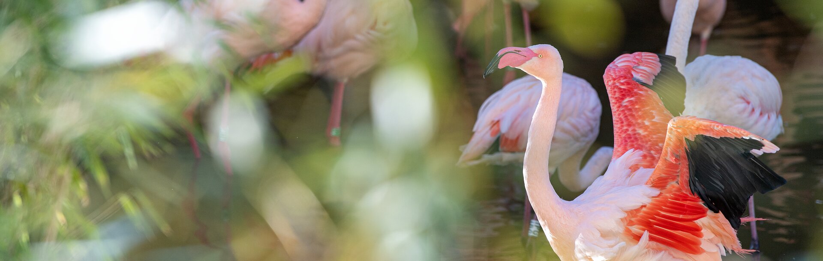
Would you say the background flamingo at [518, 121] is behind point [418, 89], depth-wise, from the camera's view? (Y/N) Y.
Point [632, 221] and point [36, 29]: which one is nearer to the camera? Point [36, 29], it seems.
is point [13, 82] further away than 70 inches from cam
(Y/N) N.
What distance is there between the background flamingo at [518, 121] and point [36, 29]? It comes to 43.7 inches.
How far apart are point [13, 82] and point [632, 221] in real space, point to point? 29.5 inches
